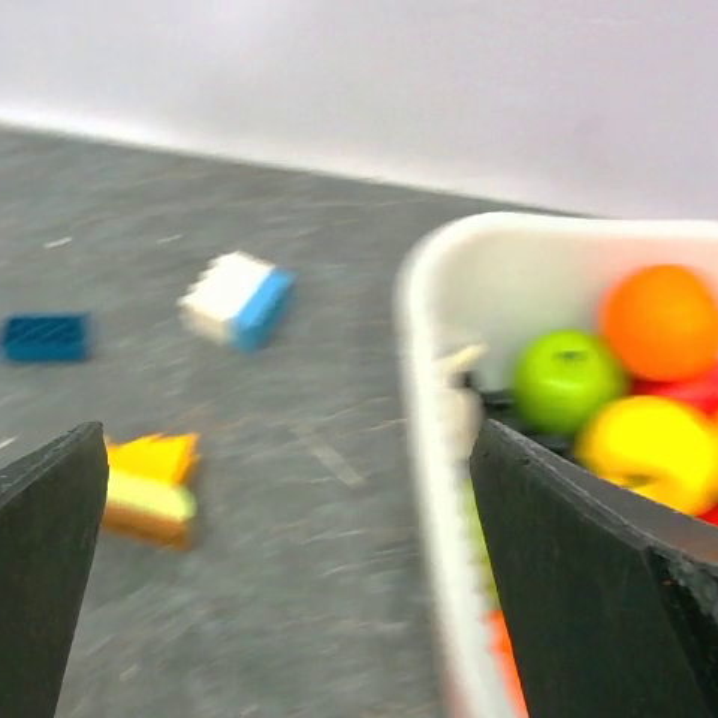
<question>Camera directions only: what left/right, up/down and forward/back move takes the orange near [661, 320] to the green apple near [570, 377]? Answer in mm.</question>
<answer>46 mm to the left; 36 mm down; 28 mm forward</answer>
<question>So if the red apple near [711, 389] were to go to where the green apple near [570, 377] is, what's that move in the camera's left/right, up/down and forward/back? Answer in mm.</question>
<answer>92 mm to the left; 8 mm up; 4 mm forward</answer>
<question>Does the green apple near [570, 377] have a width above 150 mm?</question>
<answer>no</answer>
